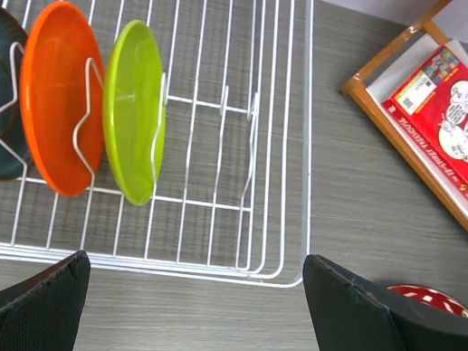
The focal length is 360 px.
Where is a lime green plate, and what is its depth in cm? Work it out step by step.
Position in the image: (131, 92)
Endpoints: (133, 21), (133, 203)
Span in pixels = 203 - 21 = 182 px
Actual span: about 13.6 cm
Depth = focal length * actual span / span in pixels = 360 * 13.6 / 182 = 26.9 cm
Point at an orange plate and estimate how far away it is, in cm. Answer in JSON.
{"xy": [61, 42], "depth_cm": 26.7}
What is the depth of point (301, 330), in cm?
38.0
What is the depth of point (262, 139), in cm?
41.2
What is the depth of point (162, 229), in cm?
36.6
